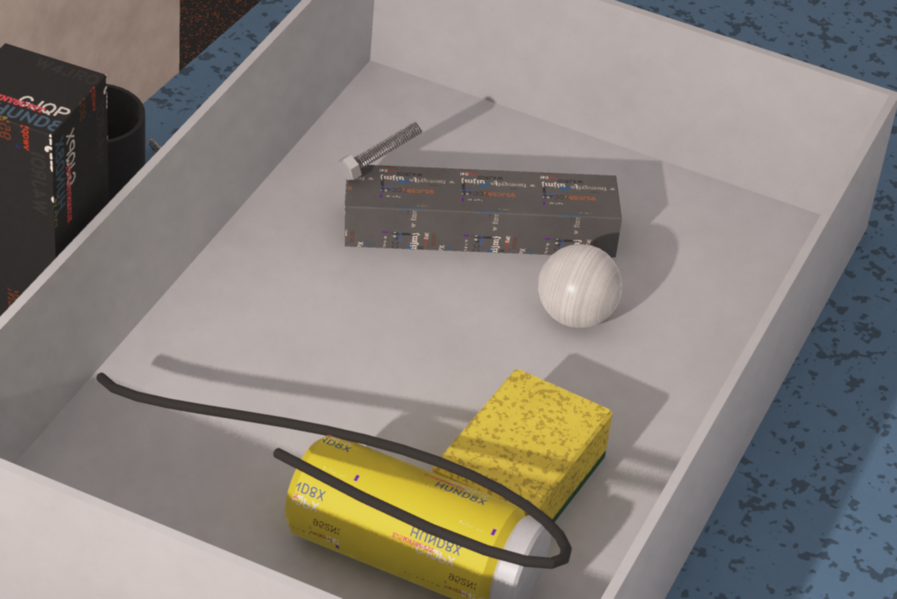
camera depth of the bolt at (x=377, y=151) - 1.68 m
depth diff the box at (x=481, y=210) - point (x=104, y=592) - 0.30 m
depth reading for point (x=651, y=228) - 1.73 m
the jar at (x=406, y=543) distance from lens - 1.42 m
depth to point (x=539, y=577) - 1.45 m
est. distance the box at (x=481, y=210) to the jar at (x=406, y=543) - 0.33 m
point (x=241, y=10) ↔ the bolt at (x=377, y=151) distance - 1.63 m
